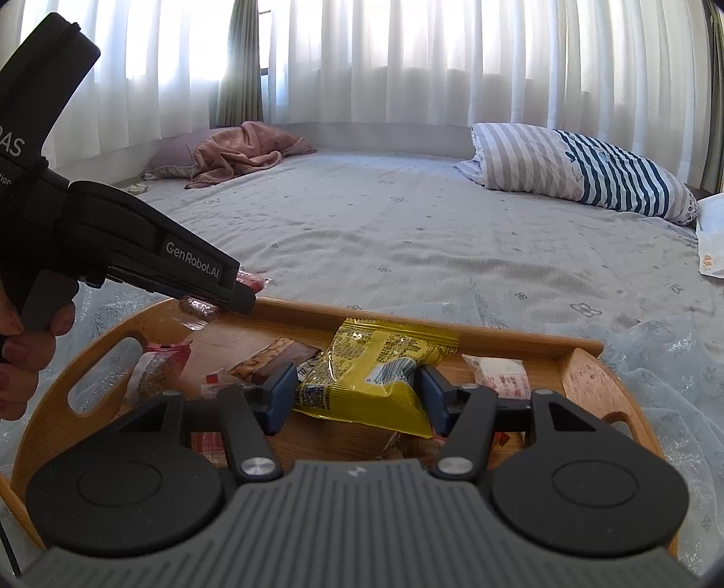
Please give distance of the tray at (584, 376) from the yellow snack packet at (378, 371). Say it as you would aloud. Seventeen centimetres.
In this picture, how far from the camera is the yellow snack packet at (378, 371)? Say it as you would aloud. Fourteen centimetres.
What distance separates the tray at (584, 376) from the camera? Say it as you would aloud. Twenty centimetres.
